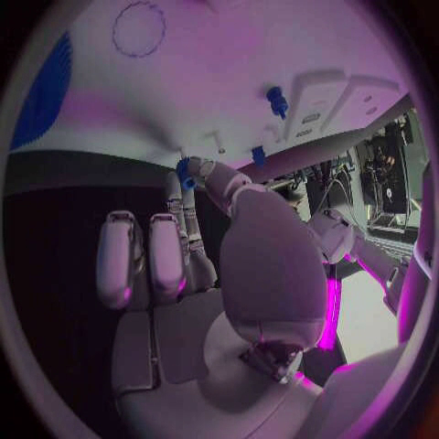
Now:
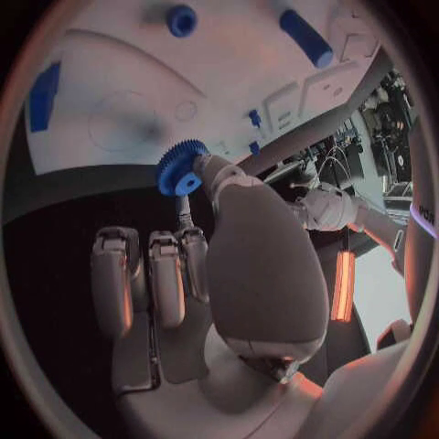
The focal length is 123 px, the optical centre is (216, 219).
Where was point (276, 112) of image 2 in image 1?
[307, 105]
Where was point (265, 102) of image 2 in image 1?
[301, 81]
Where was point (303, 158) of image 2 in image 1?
[294, 178]
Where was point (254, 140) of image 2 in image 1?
[261, 143]
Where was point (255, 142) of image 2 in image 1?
[261, 146]
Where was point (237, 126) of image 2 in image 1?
[245, 109]
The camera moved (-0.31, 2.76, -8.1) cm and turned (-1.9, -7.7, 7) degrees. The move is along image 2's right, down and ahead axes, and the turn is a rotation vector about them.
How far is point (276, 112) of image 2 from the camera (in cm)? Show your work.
Match in image 1: (307, 105)
Lens distortion: too large to triangulate
Depth ≈ 14.8 cm
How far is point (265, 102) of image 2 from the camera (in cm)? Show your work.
Match in image 1: (301, 81)
Lens distortion: too large to triangulate
Depth ≈ 13.2 cm
